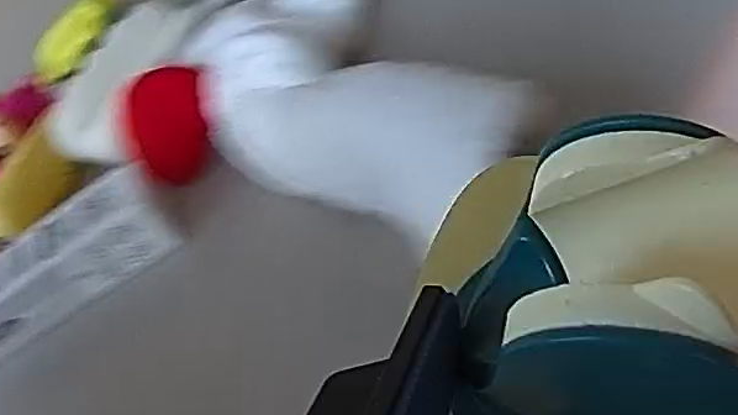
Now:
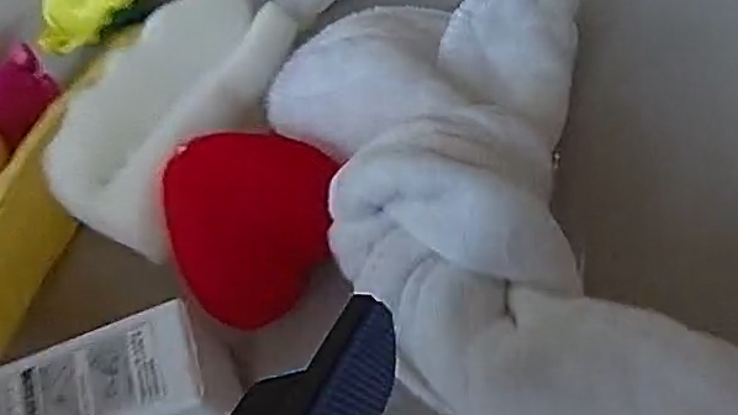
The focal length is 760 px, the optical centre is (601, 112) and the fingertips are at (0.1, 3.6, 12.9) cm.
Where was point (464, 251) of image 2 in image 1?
[280, 78]
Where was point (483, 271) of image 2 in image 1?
[289, 87]
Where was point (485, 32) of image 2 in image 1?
out of view
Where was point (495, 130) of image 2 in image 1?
[302, 27]
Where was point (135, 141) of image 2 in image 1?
[101, 98]
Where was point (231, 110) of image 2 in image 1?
[157, 63]
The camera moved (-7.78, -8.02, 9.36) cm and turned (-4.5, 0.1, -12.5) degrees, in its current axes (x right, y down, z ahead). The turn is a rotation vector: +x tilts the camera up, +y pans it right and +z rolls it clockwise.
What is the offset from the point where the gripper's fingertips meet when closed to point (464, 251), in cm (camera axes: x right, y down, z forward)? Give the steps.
In image 1: (280, 78)
Lens distortion: significant, but it mostly cancels in the depth
Corrected for the turn = (280, 78) rotated by (4.5, -0.1, 12.5) degrees = (297, -52)
Disparity in y = -52 - 251 = -303 px
Pixels from centre = -52 - 112 = -164 px
Depth = (focal length * move down - pixels from centre * move ahead) / disparity = (760 * (-8.02) - (-164) * 9.36) / (-303) = (-6095.2 - (-1535.04)) / (-303) = -4560.16 / (-303) = 15.1 cm
Right of the camera = (x - centre x) * depth / focal length = (464 - 601) * 15.1 / 760 = -2.7 cm
Down from the camera = (y - centre y) * depth / focal length = (251 - 112) * 15.1 / 760 = 2.8 cm
From the fingertips = (right, down, depth) - fingertips = (-2.7, 2.8, 15.1) - (0.1, 3.6, 12.9) = (-2.8, -0.8, 2.2) cm
Between the fingers? no
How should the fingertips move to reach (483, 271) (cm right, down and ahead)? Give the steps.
In image 1: (289, 87)
Lens distortion: significant, but it mostly cancels in the depth
Corrected for the turn = (289, 87) rotated by (4.5, -0.1, 12.5) degrees = (304, -41)
Disparity in y = -41 - 271 = -312 px
Pixels from centre = -41 - 112 = -153 px
Depth = (focal length * move down - pixels from centre * move ahead) / disparity = (760 * (-8.02) - (-153) * 9.36) / (-312) = (-6095.2 - (-1432.08)) / (-312) = -4663.12 / (-312) = 14.9 cm
Right of the camera = (x - centre x) * depth / focal length = (483 - 601) * 14.9 / 760 = -2.3 cm
Down from the camera = (y - centre y) * depth / focal length = (271 - 112) * 14.9 / 760 = 3.1 cm
From the fingertips = (right, down, depth) - fingertips = (-2.3, 3.1, 14.9) - (0.1, 3.6, 12.9) = (-2.4, -0.5, 2.0) cm
Between the fingers? no
